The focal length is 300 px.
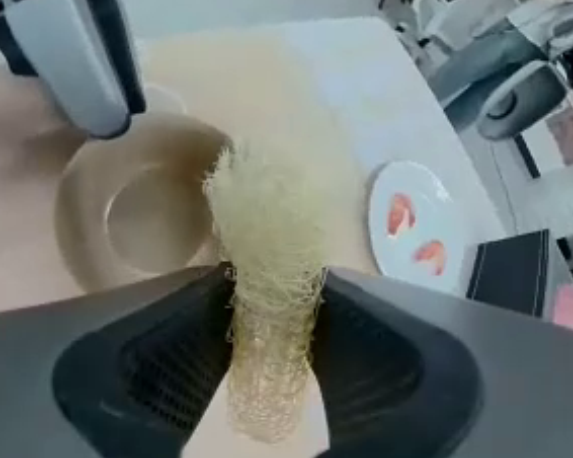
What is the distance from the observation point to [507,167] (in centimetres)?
239.9

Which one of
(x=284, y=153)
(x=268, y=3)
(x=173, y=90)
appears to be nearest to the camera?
(x=173, y=90)

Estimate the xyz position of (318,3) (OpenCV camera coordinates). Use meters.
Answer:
(0.226, -1.380, 1.539)

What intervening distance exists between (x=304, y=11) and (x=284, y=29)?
1.565m

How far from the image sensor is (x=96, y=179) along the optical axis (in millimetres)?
161

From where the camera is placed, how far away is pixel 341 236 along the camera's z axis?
281 mm

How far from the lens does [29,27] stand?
0.276ft

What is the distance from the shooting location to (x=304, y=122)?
277 millimetres

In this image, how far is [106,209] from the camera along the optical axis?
17.8cm

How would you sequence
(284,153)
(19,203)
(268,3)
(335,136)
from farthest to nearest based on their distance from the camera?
(268,3) > (335,136) > (284,153) > (19,203)

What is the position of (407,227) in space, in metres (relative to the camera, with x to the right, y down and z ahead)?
(0.125, 0.003, 0.316)

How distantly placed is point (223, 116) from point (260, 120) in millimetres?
34

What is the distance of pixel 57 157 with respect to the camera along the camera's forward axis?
170mm

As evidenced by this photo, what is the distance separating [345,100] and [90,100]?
0.867 ft

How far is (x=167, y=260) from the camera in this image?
20.0 centimetres

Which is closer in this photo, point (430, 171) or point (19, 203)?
point (19, 203)

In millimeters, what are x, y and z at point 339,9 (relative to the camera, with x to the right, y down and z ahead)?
(375, -1402, 1625)

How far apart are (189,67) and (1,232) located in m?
0.186

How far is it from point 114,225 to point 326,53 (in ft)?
0.934

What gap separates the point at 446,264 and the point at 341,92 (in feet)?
0.739

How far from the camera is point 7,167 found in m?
0.153

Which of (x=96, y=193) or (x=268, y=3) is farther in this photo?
(x=268, y=3)

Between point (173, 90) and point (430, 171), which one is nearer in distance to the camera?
point (173, 90)
